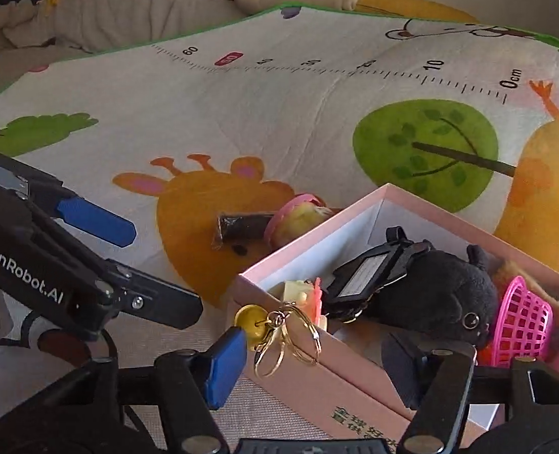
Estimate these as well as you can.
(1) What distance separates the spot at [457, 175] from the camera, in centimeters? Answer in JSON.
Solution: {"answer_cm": 34.8}
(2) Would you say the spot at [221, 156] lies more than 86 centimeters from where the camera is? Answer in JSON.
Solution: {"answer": false}
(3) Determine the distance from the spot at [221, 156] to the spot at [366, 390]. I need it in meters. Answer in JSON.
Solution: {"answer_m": 0.376}
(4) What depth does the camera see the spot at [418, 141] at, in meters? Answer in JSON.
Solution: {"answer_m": 0.379}
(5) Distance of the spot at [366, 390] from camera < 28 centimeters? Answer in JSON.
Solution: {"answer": true}
